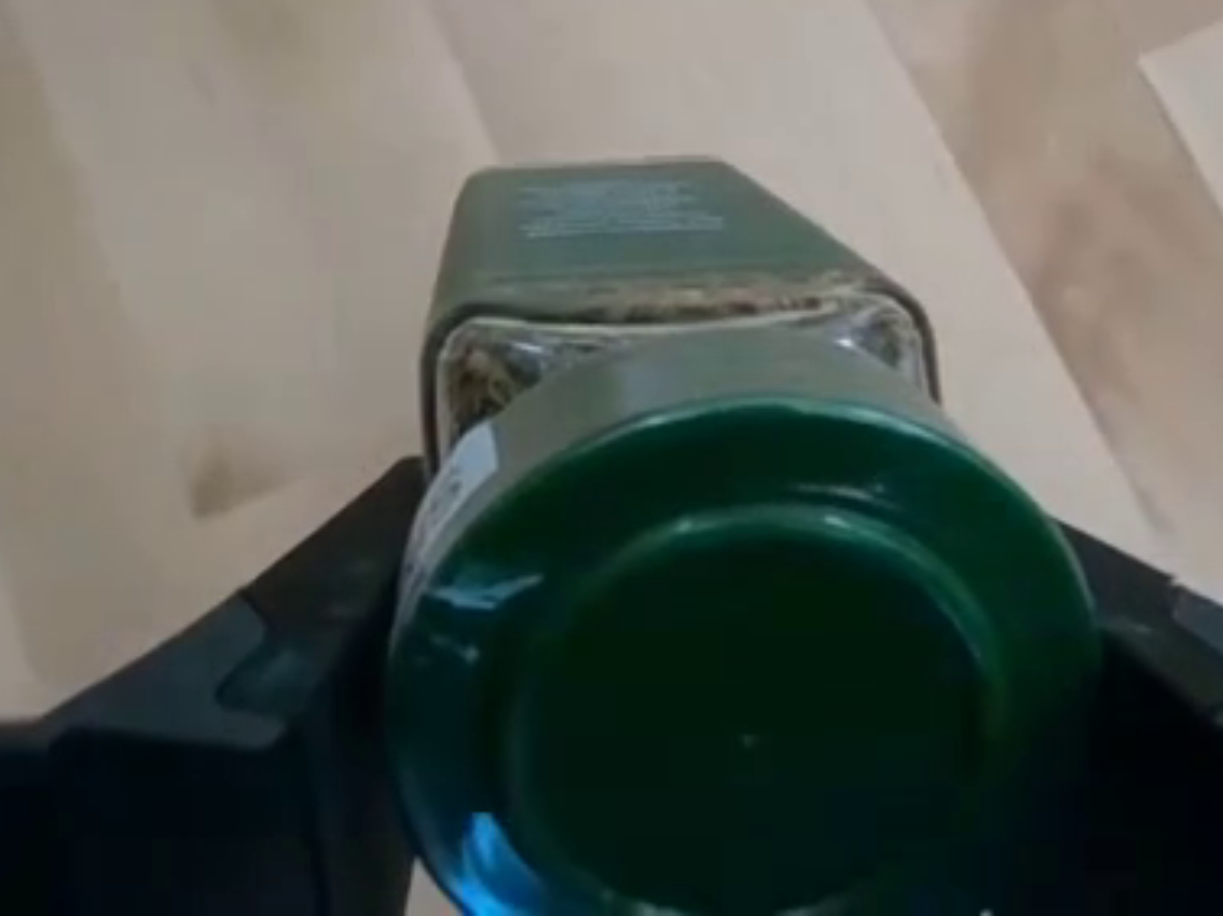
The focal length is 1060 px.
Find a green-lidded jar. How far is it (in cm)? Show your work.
Location: (742, 668)
Edge pixels: (412, 537), (1059, 537)
Size in pixels = 1059 - 412 = 647 px
Real size ~ 4.1 cm
Distance = focal length * real size / size in pixels = 1060 * 4.1 / 647 = 6.7 cm
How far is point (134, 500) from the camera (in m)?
0.237
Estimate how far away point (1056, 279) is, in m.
0.232
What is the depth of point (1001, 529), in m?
0.065
